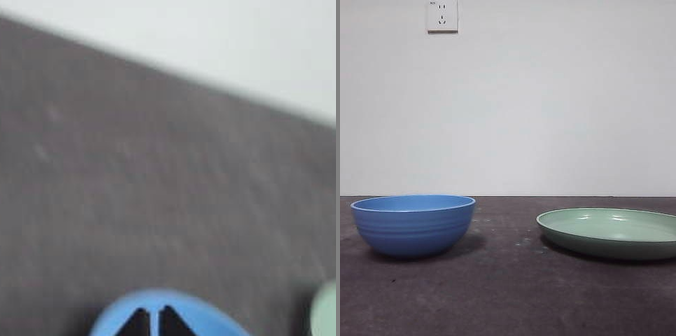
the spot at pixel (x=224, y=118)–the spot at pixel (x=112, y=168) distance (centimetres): 25
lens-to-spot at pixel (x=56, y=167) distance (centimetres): 53
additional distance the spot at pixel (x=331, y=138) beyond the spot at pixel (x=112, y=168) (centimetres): 32
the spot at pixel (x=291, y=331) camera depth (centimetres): 51
